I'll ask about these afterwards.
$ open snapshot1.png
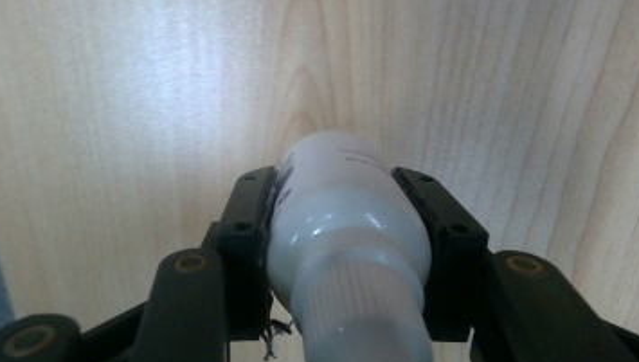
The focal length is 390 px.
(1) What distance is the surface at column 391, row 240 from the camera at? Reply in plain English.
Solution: Roughly 73 millimeters.
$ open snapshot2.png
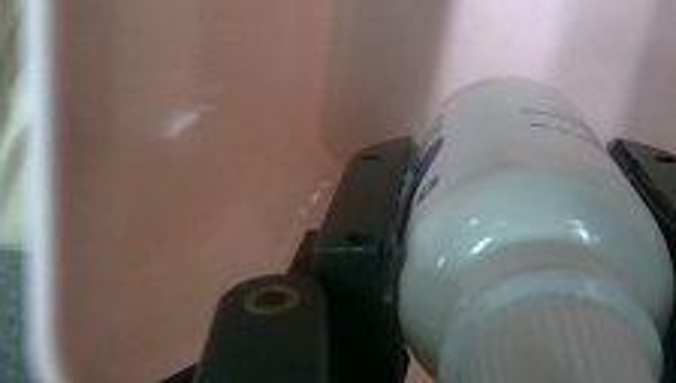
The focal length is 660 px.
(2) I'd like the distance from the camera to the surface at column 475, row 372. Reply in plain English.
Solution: It's 62 millimeters away.
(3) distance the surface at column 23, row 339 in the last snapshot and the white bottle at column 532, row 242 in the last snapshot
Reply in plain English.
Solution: It comes to 1153 millimeters.
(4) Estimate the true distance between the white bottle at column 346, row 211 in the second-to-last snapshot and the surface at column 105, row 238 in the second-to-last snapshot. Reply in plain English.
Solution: Just about 123 millimeters.
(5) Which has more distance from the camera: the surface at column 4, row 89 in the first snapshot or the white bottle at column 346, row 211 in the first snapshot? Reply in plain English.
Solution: The surface at column 4, row 89 in the first snapshot lies farther out.
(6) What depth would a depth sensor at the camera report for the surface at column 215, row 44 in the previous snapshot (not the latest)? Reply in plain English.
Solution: Close to 129 millimeters.
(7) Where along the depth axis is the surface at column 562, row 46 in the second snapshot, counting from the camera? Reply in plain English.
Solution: About 182 millimeters from the camera.
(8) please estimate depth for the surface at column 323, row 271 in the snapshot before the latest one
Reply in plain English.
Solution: Roughly 66 millimeters.
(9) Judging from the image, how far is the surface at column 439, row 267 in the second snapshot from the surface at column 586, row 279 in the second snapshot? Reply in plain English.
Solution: 17 millimeters
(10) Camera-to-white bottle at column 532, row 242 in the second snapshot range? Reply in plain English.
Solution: About 70 millimeters.
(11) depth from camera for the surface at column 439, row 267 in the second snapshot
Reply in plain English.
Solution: It's 74 millimeters away.
